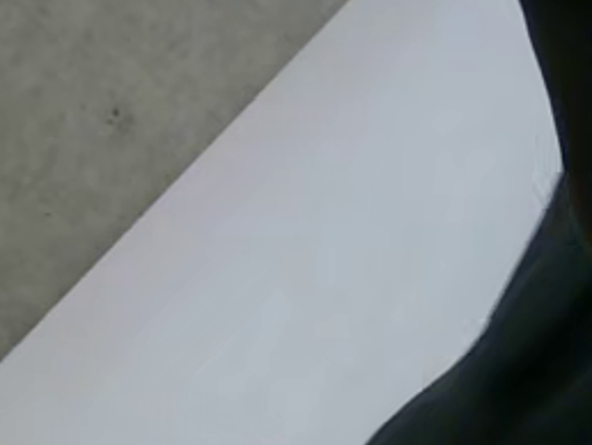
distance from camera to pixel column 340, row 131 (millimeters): 607
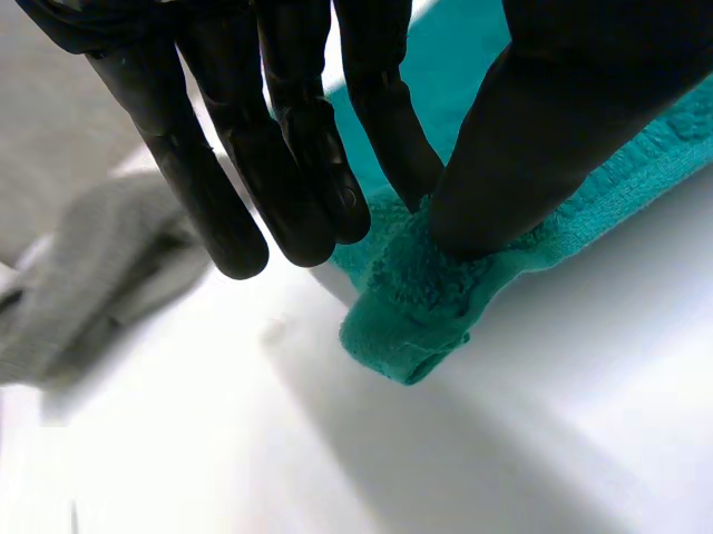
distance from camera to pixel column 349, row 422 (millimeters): 234
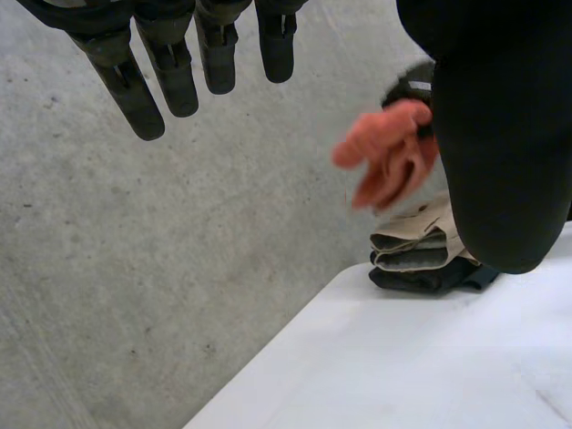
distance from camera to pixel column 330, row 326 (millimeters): 670
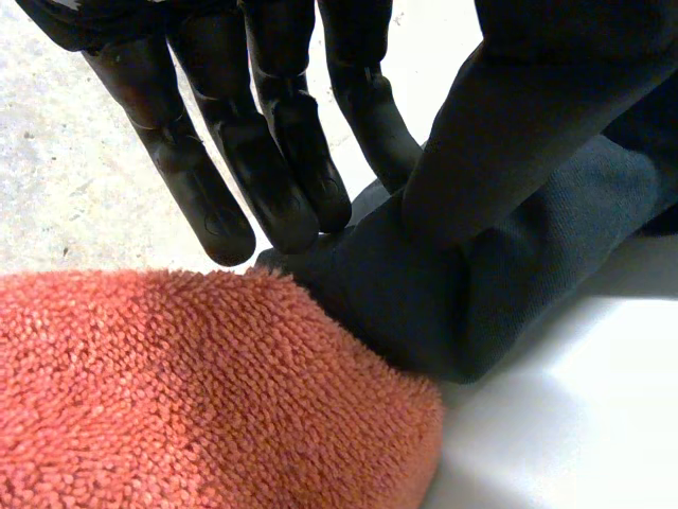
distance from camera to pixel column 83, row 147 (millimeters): 450
